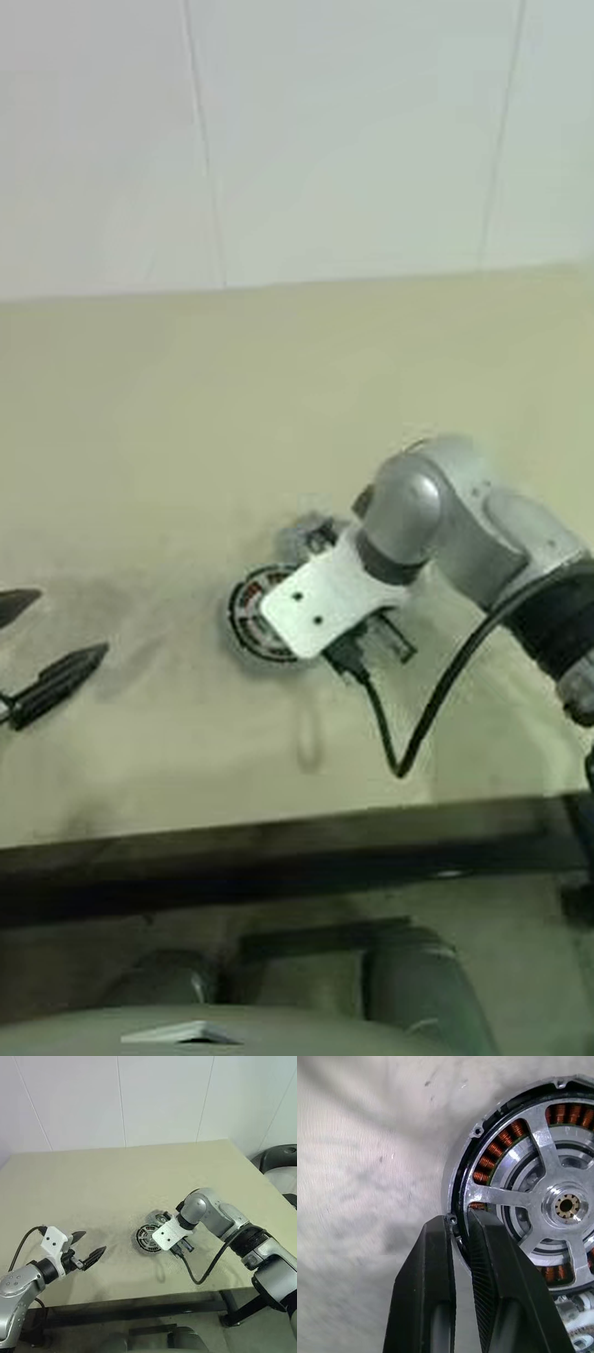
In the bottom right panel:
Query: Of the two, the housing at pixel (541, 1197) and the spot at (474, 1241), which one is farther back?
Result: the housing at pixel (541, 1197)
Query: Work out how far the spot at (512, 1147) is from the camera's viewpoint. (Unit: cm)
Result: 10.9 cm, roughly.
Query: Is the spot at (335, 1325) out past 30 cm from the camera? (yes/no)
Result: no
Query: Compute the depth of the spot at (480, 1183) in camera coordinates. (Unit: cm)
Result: Its depth is about 11.1 cm.
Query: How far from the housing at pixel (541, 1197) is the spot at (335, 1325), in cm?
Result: My estimate is 12.3 cm.
